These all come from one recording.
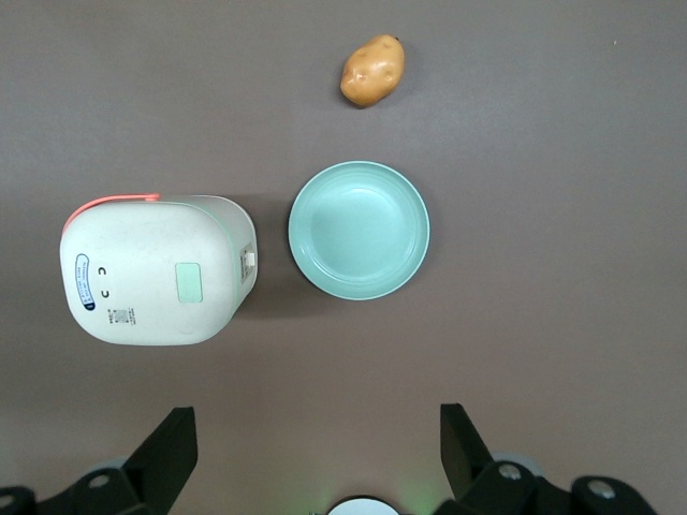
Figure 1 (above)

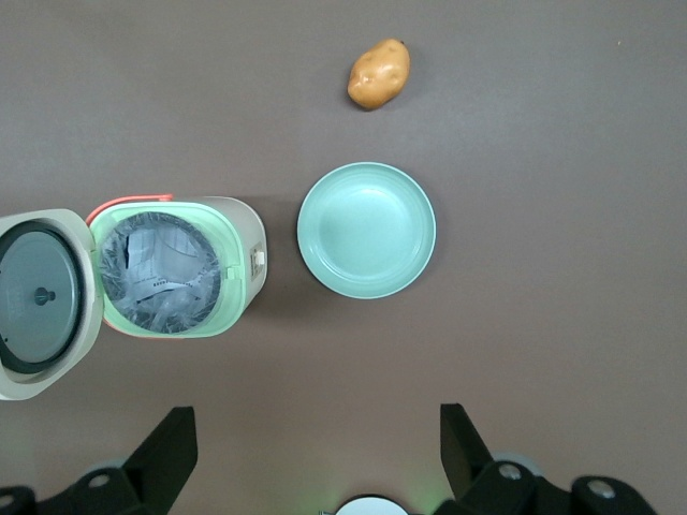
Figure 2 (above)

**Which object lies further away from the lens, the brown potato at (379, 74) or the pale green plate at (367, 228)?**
The pale green plate

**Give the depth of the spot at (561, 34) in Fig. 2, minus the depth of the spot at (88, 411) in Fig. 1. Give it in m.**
-0.140 m

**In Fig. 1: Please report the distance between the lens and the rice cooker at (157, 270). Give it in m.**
About 0.438 m

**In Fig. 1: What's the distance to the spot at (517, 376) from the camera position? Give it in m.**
About 0.658 m

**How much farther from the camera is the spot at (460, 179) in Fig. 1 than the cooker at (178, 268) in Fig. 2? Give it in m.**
0.132 m

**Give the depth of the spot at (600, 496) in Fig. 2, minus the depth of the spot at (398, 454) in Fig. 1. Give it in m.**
-0.611 m

